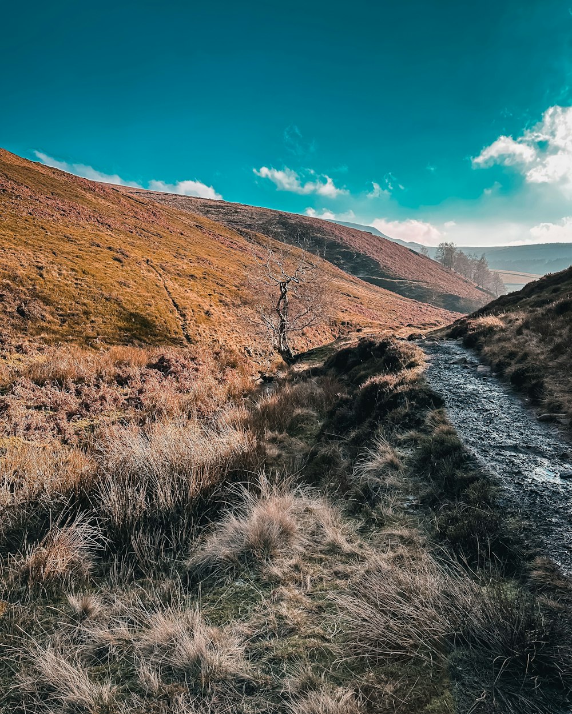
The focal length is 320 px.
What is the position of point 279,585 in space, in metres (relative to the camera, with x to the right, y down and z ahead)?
(-0.06, 2.30, 3.21)

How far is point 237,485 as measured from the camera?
197 inches

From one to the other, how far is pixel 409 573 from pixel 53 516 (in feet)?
14.2

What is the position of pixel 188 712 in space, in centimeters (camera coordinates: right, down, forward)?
(-62, 227, 204)

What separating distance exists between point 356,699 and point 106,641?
2029 mm

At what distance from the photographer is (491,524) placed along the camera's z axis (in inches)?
140

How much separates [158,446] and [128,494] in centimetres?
124

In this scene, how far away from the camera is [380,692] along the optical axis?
82.6 inches

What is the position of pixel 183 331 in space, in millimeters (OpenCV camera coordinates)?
(-7891, -2011, 24703)

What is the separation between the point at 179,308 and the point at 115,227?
902 inches

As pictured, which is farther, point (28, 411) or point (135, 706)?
point (28, 411)

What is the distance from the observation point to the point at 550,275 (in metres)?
20.3

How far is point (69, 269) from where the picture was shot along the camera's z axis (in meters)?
24.1

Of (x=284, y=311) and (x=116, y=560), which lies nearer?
(x=116, y=560)

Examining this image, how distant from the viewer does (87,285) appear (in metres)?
23.3

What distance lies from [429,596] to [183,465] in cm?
367

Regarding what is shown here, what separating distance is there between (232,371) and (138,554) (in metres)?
14.5

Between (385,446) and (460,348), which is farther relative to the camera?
(460,348)

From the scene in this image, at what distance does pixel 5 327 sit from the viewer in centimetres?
1606

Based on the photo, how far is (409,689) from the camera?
2088mm

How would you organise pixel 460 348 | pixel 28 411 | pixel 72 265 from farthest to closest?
pixel 72 265, pixel 460 348, pixel 28 411

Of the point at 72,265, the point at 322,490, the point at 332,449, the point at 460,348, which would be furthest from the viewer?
the point at 72,265

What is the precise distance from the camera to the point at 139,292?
26.5 meters
